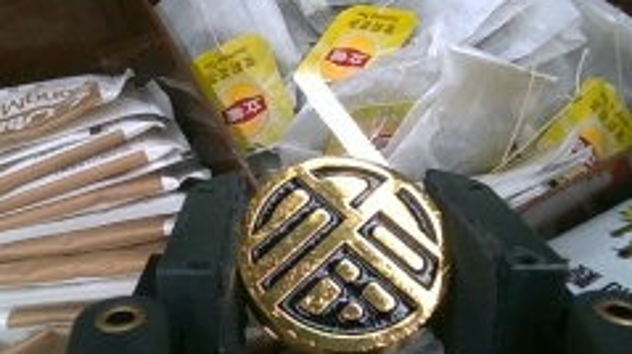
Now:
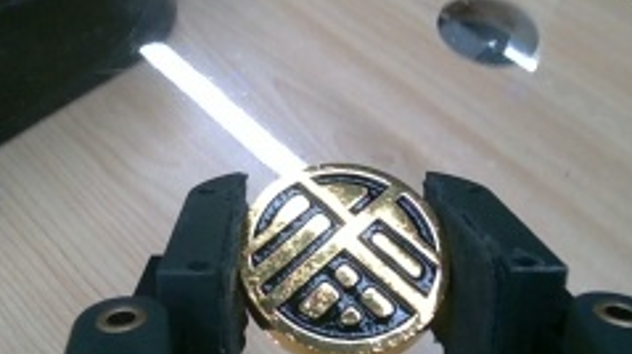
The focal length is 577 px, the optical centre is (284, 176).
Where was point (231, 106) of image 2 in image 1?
out of view
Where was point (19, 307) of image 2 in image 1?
out of view
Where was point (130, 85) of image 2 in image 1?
out of view
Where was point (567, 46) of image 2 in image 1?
out of view
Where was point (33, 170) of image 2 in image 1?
out of view
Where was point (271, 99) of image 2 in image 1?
out of view
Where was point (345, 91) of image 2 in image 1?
out of view
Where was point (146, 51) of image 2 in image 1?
out of view
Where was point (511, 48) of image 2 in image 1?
out of view
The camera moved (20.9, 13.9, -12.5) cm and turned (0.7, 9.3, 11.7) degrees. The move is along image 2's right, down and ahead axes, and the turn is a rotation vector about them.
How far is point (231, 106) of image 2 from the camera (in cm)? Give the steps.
In image 1: out of view, so can't triangulate
Depth ~ 25.5 cm
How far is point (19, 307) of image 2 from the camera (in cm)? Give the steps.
In image 1: out of view, so can't triangulate
Depth ~ 20.4 cm
